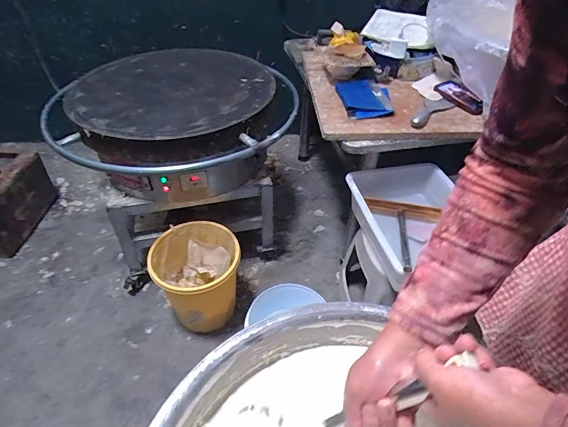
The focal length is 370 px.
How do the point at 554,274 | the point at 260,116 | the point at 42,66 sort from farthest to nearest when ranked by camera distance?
1. the point at 42,66
2. the point at 260,116
3. the point at 554,274

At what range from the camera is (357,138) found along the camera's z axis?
94.0 cm

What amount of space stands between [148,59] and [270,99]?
0.59m

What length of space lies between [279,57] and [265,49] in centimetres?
12.8

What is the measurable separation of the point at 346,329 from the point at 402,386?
0.24m

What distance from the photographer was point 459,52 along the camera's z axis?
36.83 inches

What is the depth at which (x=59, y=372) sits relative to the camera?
1.08 metres

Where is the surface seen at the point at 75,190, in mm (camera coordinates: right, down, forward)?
(-982, -109, 1761)

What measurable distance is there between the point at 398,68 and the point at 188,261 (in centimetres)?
85.9

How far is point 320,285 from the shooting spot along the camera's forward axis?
1.29m

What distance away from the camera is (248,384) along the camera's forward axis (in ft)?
1.88

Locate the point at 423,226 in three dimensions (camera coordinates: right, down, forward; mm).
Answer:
(366, 35, 979)

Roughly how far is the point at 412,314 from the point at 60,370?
1113mm

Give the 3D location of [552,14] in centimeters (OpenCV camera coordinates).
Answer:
(16.7, -12.3, 23.2)

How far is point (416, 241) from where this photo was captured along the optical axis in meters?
0.96

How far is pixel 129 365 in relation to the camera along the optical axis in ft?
3.52

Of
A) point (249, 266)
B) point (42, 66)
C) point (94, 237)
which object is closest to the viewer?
point (249, 266)

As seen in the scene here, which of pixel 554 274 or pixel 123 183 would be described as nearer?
pixel 554 274

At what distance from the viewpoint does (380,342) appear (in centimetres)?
39.0

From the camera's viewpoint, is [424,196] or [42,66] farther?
[42,66]

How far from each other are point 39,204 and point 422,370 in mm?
1691

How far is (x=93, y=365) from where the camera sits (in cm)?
107.4

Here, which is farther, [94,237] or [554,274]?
[94,237]
